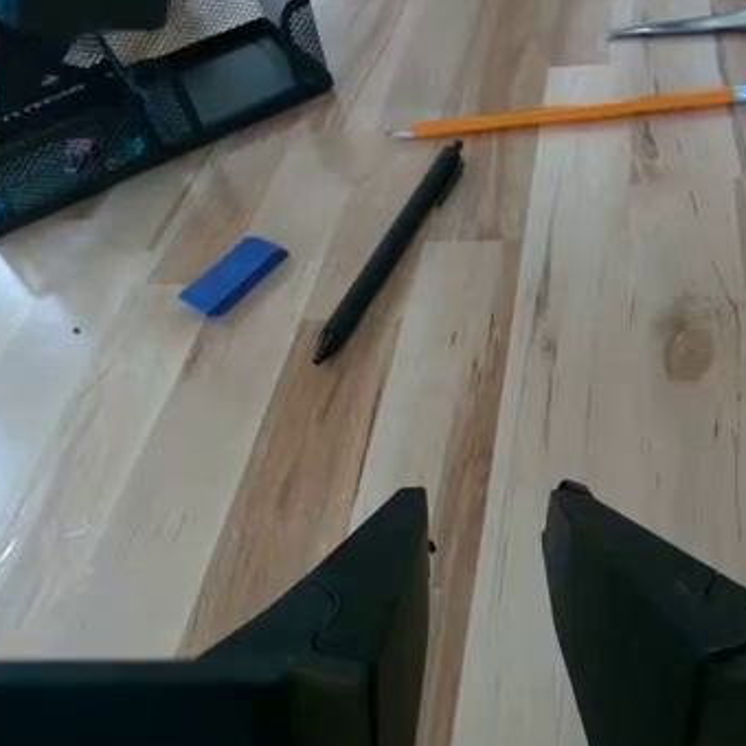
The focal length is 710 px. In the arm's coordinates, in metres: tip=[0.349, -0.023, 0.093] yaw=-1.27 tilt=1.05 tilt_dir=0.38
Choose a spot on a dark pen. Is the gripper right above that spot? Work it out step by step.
Dark pen: pixel (389, 251)
Spot straight below the gripper: (527, 716)
Offset right in the picture ≈ -0.042 m
Offset up in the picture ≈ 0.187 m
Picture right, in the arm's axes = (cos(yaw), sin(yaw)) = (cos(-1.27), sin(-1.27)) = (0.296, -0.955)
Picture up, in the arm's axes = (-sin(yaw), cos(yaw)) = (0.955, 0.296)
Move = offset right · picture right + offset up · picture up = -0.042 · (0.296, -0.955) + 0.187 · (0.955, 0.296) = (0.166, 0.095) m
New position = tip + move = (0.349, -0.023) + (0.166, 0.095) = (0.515, 0.072) m
Length of the move = √(0.166² + 0.095²) = 0.191 m
Lined up (within 0.02 m)? 0.191 ≥ 0.02, so no
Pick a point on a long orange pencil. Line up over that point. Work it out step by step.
Long orange pencil: pixel (582, 110)
Spot straight below the gripper: (527, 716)
Offset right in the picture ≈ 0.052 m
Offset up in the picture ≈ 0.275 m
Picture right, in the arm's axes = (cos(yaw), sin(yaw)) = (cos(-1.27), sin(-1.27)) = (0.296, -0.955)
Picture up, in the arm's axes = (-sin(yaw), cos(yaw)) = (0.955, 0.296)
Move = offset right · picture right + offset up · picture up = 0.052 · (0.296, -0.955) + 0.275 · (0.955, 0.296) = (0.278, 0.032) m
New position = tip + move = (0.349, -0.023) + (0.278, 0.032) = (0.627, 0.009) m
Length of the move = √(0.278² + 0.032²) = 0.280 m
Already lined up (within 0.02 m)? 0.280 ≥ 0.02, so no
